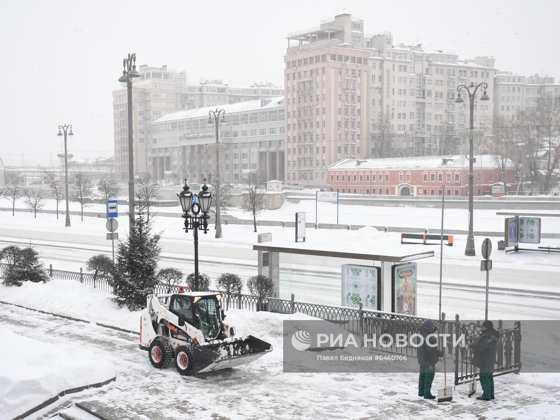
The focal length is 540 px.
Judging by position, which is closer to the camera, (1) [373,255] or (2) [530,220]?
(1) [373,255]

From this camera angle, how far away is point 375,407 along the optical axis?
976 centimetres

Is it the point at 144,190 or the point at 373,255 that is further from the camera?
the point at 144,190

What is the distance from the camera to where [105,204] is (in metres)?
80.0

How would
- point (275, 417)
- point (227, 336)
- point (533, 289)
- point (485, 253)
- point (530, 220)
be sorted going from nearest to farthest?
1. point (275, 417)
2. point (227, 336)
3. point (485, 253)
4. point (533, 289)
5. point (530, 220)

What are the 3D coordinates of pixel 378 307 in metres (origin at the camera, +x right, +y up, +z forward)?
(2.75, -2.72, 15.10)

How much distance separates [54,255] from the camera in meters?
33.7

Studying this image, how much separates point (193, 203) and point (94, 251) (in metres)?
21.8

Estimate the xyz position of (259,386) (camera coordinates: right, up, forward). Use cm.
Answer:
(-41, -356, 1097)

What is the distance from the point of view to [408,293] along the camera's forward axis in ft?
51.3

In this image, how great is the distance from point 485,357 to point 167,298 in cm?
766

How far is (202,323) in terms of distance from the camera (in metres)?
11.9

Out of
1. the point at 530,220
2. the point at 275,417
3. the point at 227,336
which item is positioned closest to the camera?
the point at 275,417

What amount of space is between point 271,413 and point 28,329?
9.44 meters

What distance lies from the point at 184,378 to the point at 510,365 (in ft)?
22.8

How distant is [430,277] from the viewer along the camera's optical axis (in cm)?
2533

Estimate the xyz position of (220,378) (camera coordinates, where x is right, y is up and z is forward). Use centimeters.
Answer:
(-125, -357, 1150)

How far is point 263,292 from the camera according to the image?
17.0 meters

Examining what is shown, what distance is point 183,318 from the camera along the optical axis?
11.8 metres

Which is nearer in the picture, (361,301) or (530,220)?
(361,301)

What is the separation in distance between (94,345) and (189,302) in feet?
12.8

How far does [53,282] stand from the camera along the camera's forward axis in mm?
20252

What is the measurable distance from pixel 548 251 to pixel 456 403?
2481cm
